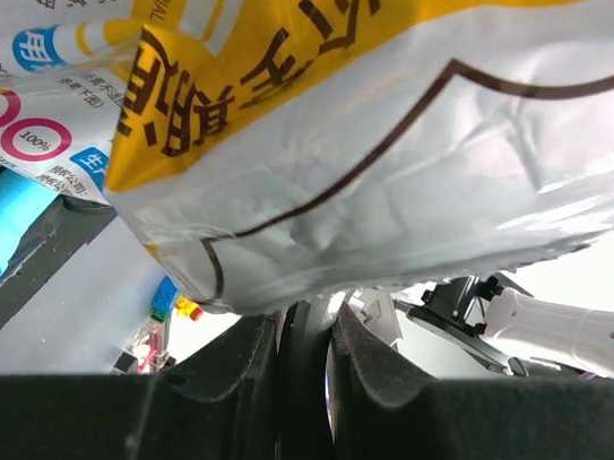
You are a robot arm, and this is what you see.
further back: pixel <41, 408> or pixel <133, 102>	Pixel <133, 102>
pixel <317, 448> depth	0.093 meters
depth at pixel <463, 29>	0.061 meters
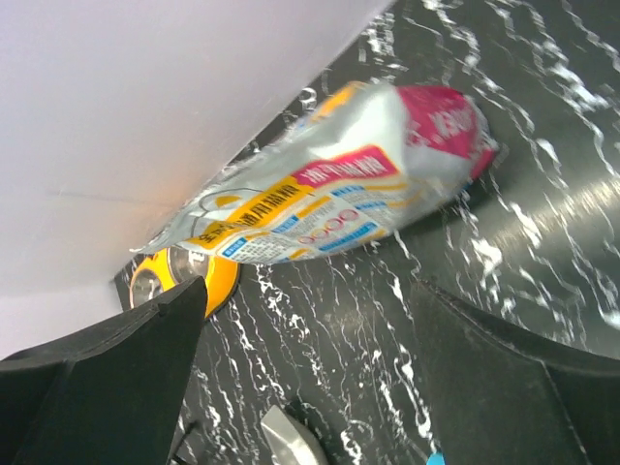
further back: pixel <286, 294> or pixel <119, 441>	Pixel <286, 294>
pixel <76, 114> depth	0.494 meters
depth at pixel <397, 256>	0.516 meters
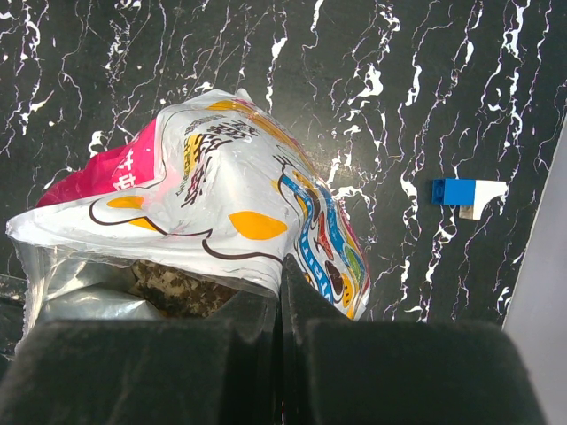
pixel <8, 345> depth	0.434 meters
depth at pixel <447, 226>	0.452 meters
